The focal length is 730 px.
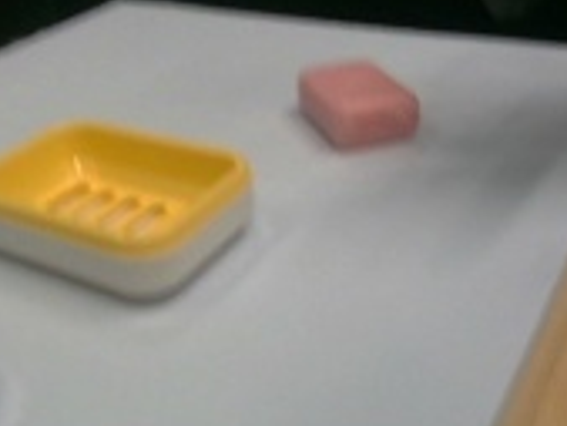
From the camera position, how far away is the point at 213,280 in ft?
1.097

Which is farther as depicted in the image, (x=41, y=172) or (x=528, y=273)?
(x=41, y=172)

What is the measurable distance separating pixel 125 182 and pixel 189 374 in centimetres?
14.4

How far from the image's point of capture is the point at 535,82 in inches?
20.49

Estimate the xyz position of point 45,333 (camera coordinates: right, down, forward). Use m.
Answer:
(-0.102, 0.052, 0.305)

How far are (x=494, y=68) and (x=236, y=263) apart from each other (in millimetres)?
296

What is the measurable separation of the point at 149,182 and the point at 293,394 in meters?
0.160

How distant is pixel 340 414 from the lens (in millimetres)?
263

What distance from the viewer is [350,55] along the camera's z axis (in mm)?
584

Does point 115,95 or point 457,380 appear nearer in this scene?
point 457,380

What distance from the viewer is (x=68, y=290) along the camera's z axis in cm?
33.0

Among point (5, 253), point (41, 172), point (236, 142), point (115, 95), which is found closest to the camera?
point (5, 253)

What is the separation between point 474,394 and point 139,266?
14.2cm

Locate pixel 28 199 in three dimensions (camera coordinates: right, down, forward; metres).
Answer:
(-0.135, -0.007, 0.376)

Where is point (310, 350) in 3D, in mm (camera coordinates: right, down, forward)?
(10, 55, 292)

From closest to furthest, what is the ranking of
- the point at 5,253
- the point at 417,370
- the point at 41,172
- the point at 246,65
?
the point at 417,370, the point at 5,253, the point at 41,172, the point at 246,65

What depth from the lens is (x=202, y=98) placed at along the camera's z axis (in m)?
0.521

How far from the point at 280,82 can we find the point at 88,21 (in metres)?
0.264

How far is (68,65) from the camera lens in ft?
1.954

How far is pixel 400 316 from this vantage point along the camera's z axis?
12.13 inches

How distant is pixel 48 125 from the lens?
490 mm

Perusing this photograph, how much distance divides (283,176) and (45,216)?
0.145m
